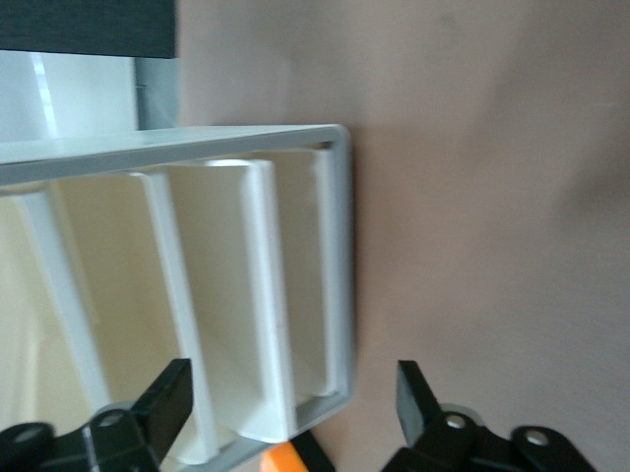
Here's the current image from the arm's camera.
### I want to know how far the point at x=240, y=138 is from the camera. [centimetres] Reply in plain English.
26.1 cm, roughly.

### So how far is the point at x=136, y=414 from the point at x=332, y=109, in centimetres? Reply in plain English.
Close to 28.3 cm.

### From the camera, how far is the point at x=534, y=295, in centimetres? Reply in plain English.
Approximately 22.1 cm.

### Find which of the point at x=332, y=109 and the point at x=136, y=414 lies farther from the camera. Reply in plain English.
That's the point at x=332, y=109.

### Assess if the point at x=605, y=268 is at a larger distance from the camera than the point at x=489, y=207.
no

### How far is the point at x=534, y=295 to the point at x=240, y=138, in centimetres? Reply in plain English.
I'd say 21.0 cm.

